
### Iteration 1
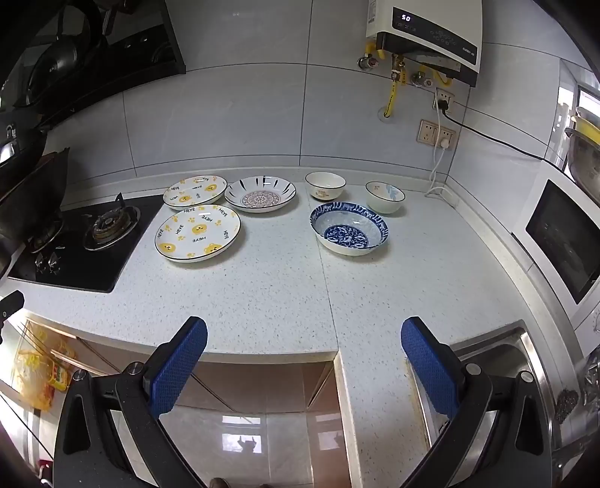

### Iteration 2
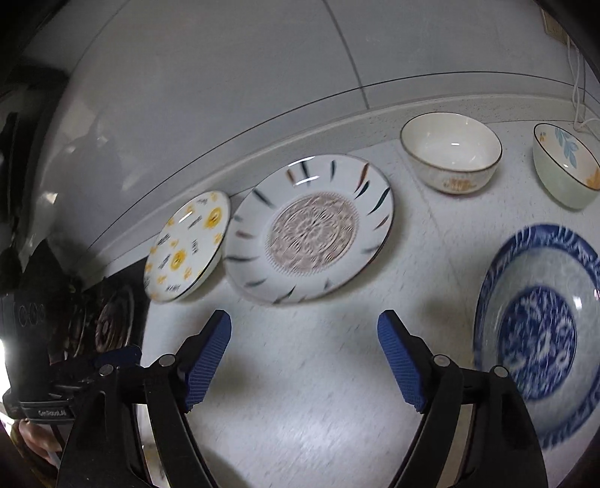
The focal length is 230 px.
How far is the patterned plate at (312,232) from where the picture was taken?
11.1 inches
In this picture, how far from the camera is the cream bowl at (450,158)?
9.8 inches
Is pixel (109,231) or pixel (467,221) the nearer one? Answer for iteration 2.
pixel (467,221)
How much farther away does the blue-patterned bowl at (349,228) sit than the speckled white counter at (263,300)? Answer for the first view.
6.3 inches
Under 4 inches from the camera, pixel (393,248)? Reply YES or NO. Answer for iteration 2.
NO
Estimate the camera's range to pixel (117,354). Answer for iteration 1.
13.9 inches
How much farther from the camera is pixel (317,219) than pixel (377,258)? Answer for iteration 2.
2.4 inches
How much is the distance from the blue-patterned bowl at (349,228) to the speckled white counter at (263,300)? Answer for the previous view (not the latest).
11.1 inches
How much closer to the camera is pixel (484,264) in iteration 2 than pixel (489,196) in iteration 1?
15.7 inches
